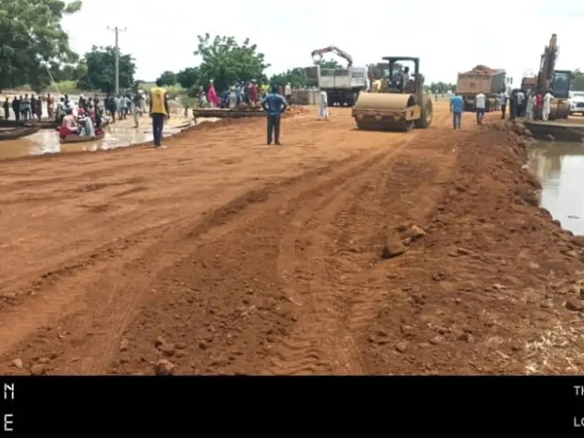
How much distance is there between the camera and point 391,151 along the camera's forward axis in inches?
607

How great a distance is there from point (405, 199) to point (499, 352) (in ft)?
17.9

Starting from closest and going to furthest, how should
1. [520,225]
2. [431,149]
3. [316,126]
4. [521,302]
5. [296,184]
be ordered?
1. [521,302]
2. [520,225]
3. [296,184]
4. [431,149]
5. [316,126]

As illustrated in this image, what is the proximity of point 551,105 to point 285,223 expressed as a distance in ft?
83.9

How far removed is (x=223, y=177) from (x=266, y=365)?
7061 millimetres

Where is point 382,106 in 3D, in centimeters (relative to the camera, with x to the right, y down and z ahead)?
(288, -358, 2077)

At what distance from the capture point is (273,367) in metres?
3.98

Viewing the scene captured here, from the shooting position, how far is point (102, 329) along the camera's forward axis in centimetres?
456

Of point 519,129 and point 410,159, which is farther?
point 519,129

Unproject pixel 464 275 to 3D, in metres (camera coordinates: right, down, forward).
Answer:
(1.50, 0.49, 5.64)

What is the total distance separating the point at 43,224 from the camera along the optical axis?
7532 millimetres

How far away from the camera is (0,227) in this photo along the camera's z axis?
7359 millimetres

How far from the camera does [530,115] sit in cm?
2922

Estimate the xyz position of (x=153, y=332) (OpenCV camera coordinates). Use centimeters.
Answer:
(-93, 77, 446)

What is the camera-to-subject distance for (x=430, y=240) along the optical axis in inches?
274

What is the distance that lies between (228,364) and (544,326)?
2.24 metres

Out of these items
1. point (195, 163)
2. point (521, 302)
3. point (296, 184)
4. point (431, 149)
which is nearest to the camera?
point (521, 302)

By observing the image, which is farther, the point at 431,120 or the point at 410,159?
the point at 431,120

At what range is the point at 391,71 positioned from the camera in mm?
24444

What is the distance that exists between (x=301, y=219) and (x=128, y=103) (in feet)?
102

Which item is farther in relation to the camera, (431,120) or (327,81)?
(327,81)

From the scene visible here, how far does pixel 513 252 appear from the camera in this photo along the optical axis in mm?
6483

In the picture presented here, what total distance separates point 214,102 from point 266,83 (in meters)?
13.2
